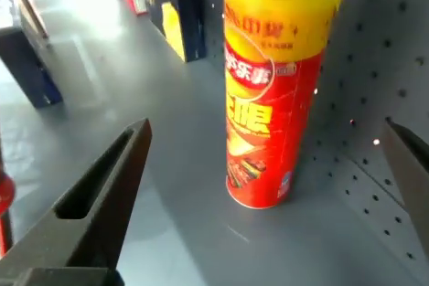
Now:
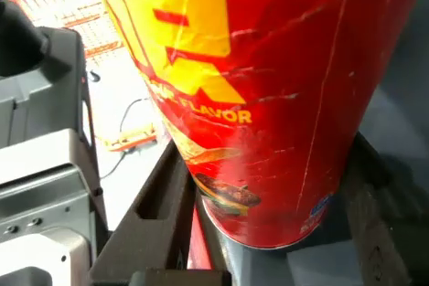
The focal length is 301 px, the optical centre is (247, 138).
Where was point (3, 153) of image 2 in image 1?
out of view
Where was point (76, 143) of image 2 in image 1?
out of view
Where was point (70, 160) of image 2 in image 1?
out of view
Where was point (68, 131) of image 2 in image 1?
out of view
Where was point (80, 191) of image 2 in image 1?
out of view
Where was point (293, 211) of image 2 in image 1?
on the gripper
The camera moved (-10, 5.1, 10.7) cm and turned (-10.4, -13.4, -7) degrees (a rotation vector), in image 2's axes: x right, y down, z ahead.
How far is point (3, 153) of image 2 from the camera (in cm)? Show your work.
Same point in image 1: out of view, so can't triangulate
Depth: about 34.0 cm
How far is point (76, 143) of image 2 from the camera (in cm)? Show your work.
Same point in image 1: out of view, so can't triangulate
Depth: about 35.3 cm
